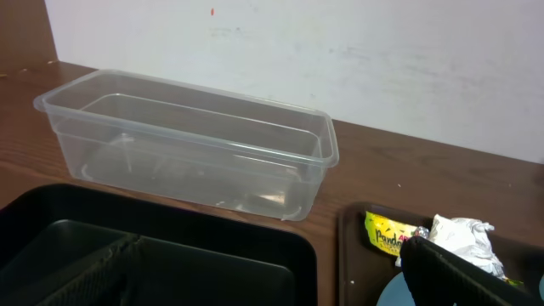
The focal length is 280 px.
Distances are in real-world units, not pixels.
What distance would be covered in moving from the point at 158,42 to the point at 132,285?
58.4 centimetres

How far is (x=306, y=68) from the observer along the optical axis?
565 millimetres

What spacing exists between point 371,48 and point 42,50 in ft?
2.234

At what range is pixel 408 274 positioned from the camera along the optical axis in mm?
91

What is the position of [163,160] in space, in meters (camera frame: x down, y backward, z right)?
(0.007, -0.297, -0.119)

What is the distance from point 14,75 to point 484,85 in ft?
3.027

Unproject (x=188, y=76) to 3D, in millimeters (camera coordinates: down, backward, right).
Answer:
(-169, -599, -187)

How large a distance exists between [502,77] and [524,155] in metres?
0.204

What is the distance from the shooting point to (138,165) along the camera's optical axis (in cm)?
30.6

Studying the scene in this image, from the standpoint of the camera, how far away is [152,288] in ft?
0.767

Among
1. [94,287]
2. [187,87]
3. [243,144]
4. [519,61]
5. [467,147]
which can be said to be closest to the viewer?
[94,287]

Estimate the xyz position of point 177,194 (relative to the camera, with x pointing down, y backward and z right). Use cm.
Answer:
(4.8, -32.6, -11.4)

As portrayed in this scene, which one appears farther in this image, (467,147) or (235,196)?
(467,147)

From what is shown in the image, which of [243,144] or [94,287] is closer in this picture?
[94,287]

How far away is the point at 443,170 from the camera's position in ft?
1.660

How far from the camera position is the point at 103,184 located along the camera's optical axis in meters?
0.329

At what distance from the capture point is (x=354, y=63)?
0.549 m

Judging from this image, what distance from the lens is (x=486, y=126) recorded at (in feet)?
1.923

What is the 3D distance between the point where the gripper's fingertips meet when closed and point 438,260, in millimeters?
50

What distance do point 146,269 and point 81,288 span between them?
20.4 cm

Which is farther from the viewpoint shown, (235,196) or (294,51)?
(294,51)

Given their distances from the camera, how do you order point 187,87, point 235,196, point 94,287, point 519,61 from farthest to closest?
point 519,61
point 187,87
point 235,196
point 94,287

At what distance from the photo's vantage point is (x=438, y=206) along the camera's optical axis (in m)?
0.410

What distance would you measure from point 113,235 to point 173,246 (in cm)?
6.1

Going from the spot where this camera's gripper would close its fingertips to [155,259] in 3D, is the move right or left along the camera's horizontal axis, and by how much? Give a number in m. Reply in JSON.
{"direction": "left", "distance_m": 0.110}

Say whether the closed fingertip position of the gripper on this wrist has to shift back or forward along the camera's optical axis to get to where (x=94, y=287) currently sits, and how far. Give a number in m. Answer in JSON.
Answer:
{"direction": "back", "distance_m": 0.022}

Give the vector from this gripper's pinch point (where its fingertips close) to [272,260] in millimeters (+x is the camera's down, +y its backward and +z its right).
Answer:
(72, -179, -1)
